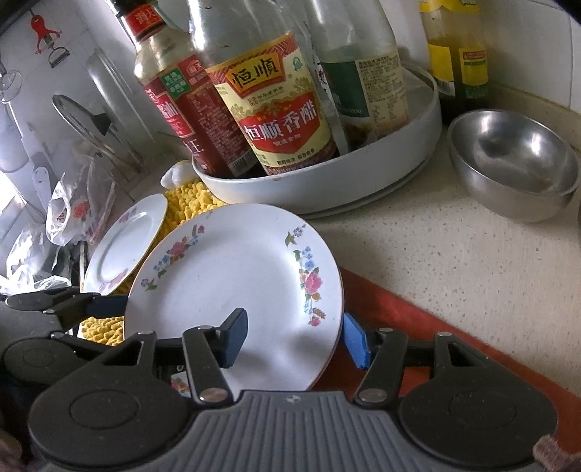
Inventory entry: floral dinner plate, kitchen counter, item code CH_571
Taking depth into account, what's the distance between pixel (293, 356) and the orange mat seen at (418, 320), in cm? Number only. 8.0
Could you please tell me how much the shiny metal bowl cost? I'm sorry, but the bowl's price can't be determined from the photo.
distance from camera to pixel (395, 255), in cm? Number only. 18.8
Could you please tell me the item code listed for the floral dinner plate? CH_571
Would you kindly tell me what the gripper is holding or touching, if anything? The black gripper appears to be holding a white plate with a floral pattern.
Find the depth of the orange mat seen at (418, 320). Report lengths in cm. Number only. 15.0
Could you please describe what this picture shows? A black gripper is at a white plate with floral decoration on a kitchen counter, with bottles in a round white tray, a metal bowl and a reddish mat nearby.
